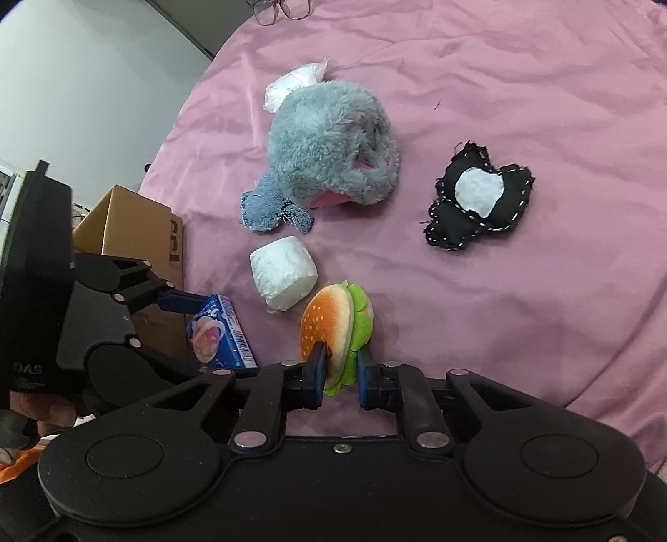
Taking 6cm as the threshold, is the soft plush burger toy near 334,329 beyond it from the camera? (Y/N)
Y

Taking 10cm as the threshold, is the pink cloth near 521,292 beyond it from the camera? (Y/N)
Y

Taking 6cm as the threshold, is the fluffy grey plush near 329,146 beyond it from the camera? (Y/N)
Y

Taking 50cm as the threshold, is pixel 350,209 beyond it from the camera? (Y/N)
N

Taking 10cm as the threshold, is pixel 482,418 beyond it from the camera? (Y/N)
N

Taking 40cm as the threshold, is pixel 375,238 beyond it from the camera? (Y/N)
N

